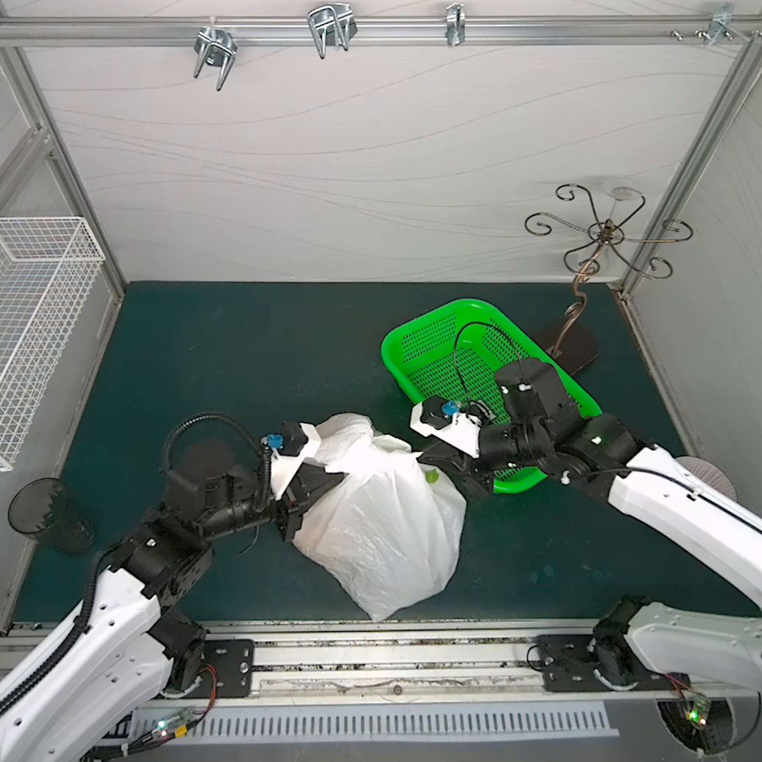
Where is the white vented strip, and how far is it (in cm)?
(602, 721), 71.5 cm
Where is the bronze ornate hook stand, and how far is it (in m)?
(569, 343), 1.072 m
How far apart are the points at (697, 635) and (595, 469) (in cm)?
21.9
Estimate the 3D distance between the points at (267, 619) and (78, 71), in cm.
93.4
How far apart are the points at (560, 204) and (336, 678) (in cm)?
82.2
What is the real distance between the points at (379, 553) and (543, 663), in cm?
28.0
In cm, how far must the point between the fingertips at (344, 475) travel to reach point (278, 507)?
10.5
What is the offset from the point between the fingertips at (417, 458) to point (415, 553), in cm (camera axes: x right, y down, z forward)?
-0.5, 12.5, -1.8
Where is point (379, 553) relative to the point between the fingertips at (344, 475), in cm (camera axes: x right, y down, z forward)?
4.8, 11.6, 3.1
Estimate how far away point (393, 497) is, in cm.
69.2
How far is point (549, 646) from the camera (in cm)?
76.6
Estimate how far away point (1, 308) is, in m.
0.764
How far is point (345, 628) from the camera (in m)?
0.807
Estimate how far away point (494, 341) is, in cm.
108.0
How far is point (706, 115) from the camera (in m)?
0.961
